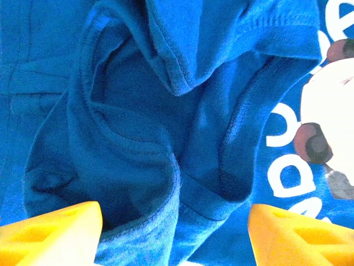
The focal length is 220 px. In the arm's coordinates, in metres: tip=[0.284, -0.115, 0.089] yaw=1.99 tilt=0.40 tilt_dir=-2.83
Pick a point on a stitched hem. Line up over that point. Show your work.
Stitched hem: at (243, 133)
Spot straight below the gripper: (173, 204)
Offset right in the image ≈ 0.043 m
Offset up in the image ≈ 0.033 m
Image right, in the arm's axes = (cos(yaw), sin(yaw)) = (cos(1.99), sin(1.99)) = (-0.407, 0.913)
Image up, in the arm's axes = (-sin(yaw), cos(yaw)) = (-0.913, -0.407)
Move = offset right · image right + offset up · image up = 0.043 · (-0.407, 0.913) + 0.033 · (-0.913, -0.407) = (-0.048, 0.026) m
Target = tip + move = (0.284, -0.115) + (-0.048, 0.026) = (0.236, -0.089) m
Distance to move = √((-0.048)² + 0.026²) = 0.055 m
Lined up already (within 0.02 m)? 0.055 ≥ 0.02, so no
